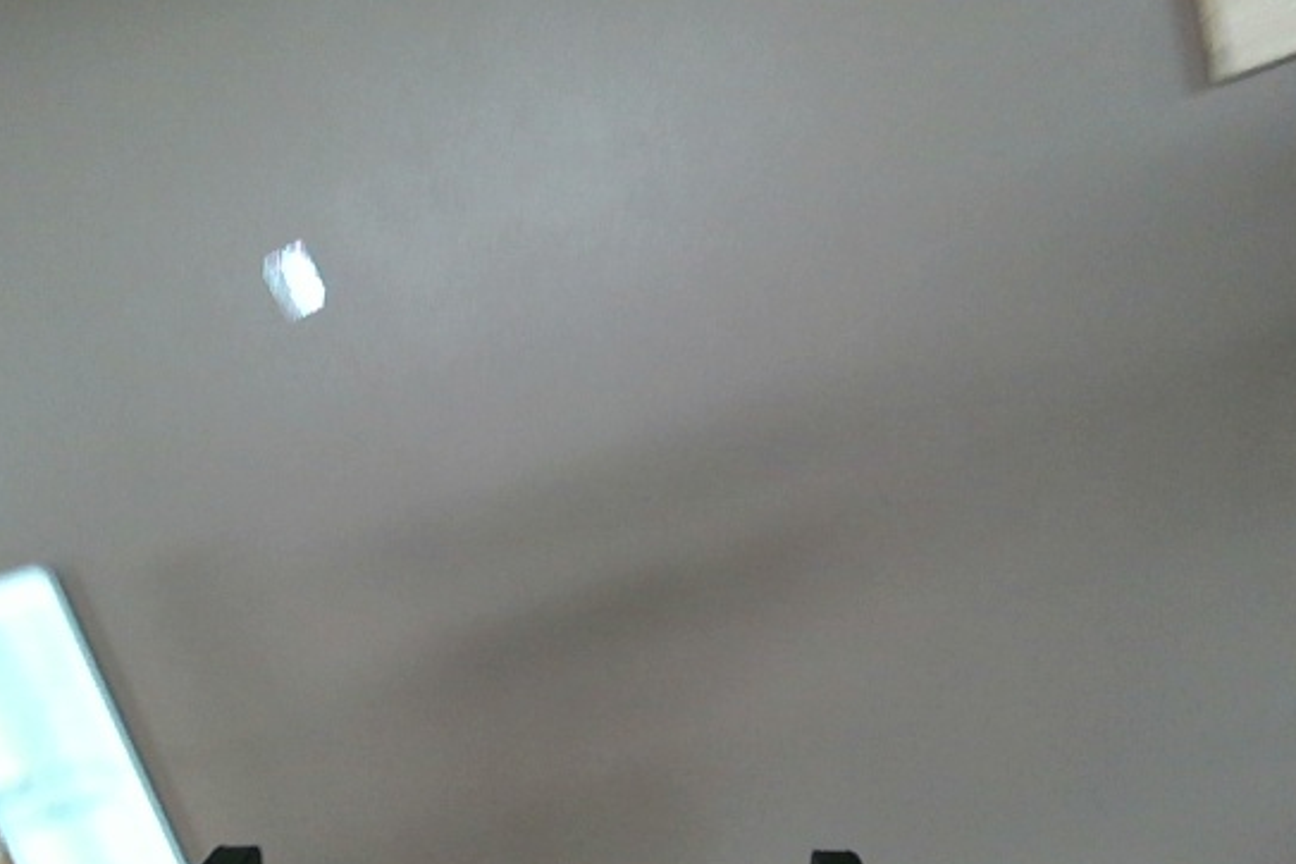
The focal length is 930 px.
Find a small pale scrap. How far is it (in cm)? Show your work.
Position in the image: (292, 275)
Edges: (279, 251), (310, 313)
Size in the image = sqrt((310 - 279)**2 + (313 - 251)**2) = 69 px
True size ~ 3.7 cm
Depth = focal length * true size / size in the image = 930 * 3.7 / 69 = 49.9 cm
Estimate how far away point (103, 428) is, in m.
0.525
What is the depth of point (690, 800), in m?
0.584
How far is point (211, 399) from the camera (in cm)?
52.3
